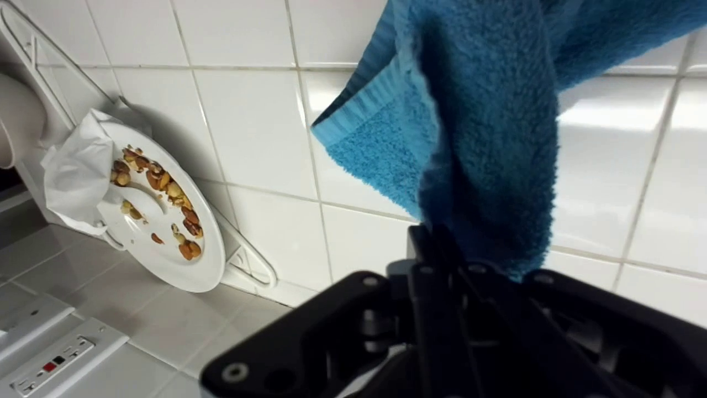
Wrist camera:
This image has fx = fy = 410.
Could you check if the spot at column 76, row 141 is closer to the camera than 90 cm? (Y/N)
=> Y.
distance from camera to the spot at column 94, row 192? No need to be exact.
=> It's 41 cm away.
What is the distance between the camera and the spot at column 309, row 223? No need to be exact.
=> I'd estimate 37 cm.
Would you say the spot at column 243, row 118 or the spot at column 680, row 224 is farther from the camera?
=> The spot at column 243, row 118, I'd say.
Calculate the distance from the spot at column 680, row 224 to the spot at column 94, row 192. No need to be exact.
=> approx 48 cm
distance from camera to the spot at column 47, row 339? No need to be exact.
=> I'd estimate 45 cm.
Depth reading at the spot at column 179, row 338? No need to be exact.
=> Maybe 44 cm.
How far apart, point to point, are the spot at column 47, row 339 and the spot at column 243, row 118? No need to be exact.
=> About 35 cm apart.
